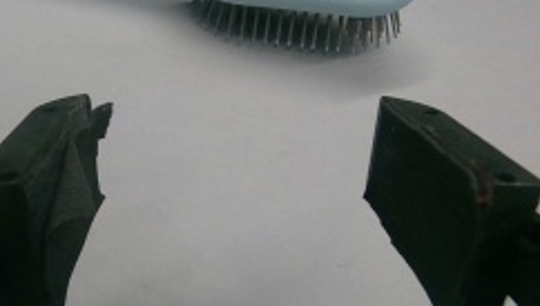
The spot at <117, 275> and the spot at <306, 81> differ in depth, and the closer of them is the spot at <117, 275>.
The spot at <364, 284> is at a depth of 16.8 centimetres.
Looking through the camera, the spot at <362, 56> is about 27.2 centimetres away.
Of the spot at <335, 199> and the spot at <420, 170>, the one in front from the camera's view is the spot at <420, 170>.
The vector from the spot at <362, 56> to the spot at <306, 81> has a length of 4.5 centimetres.
